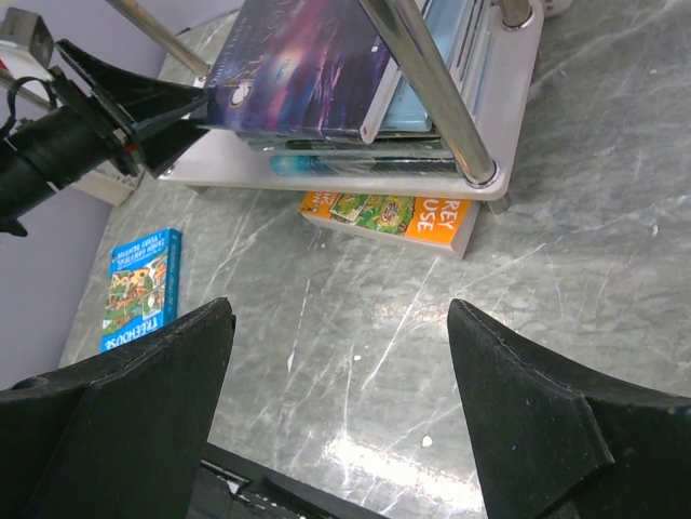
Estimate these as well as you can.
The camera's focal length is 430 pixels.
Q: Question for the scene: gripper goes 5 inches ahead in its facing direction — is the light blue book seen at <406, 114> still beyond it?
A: yep
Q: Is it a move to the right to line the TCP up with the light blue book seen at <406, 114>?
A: yep
